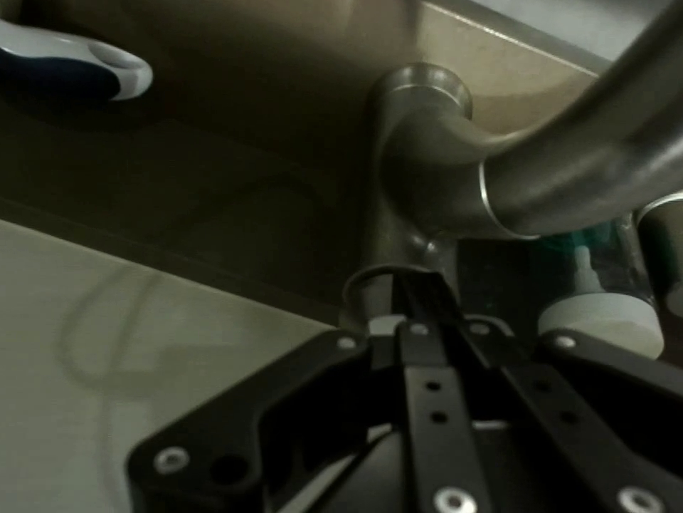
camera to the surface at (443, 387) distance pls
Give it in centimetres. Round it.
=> 10 cm.
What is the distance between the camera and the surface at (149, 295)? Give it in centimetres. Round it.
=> 30 cm.
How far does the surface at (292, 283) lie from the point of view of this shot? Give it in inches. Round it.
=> 13 in.
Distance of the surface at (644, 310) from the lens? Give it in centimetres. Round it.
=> 27 cm.
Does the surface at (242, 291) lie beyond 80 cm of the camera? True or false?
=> False.
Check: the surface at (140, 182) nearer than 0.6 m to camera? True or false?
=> True.
